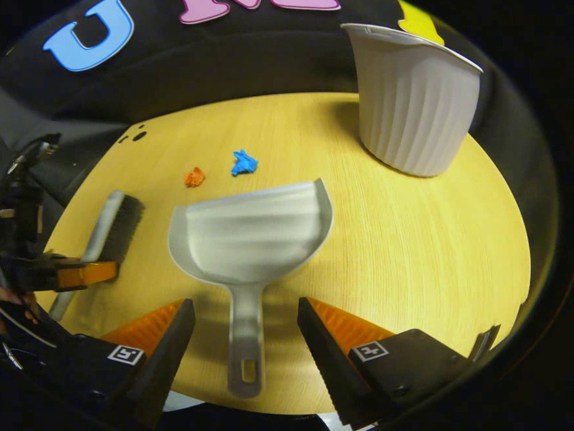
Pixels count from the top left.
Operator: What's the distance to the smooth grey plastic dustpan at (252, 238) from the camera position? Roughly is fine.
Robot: About 0.25 m.
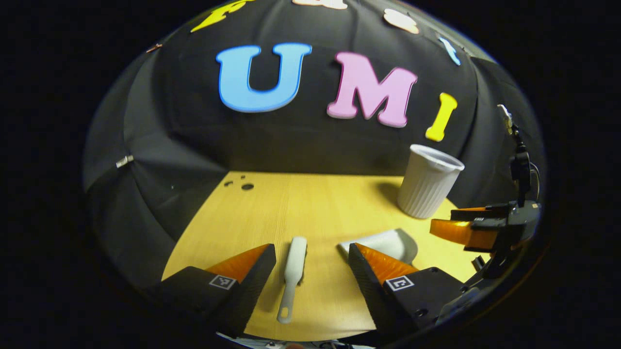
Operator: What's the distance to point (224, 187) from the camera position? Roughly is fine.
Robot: About 0.62 m.
